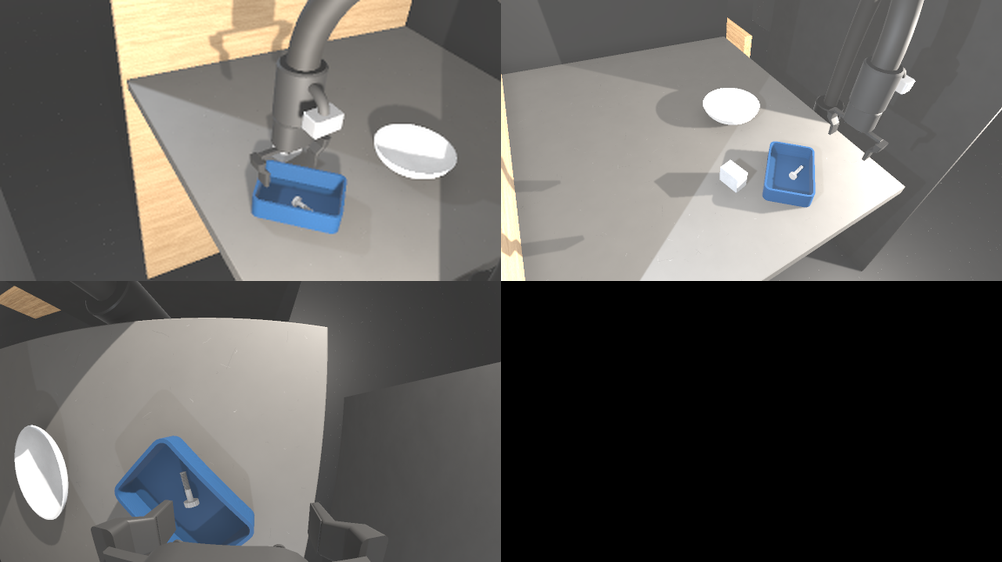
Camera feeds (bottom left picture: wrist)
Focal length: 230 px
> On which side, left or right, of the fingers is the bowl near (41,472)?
Left
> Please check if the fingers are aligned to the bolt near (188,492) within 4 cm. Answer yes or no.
No
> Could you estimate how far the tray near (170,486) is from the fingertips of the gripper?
18.4 cm
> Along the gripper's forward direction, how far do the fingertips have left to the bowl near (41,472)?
14.8 cm
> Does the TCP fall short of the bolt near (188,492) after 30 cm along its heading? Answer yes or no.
No
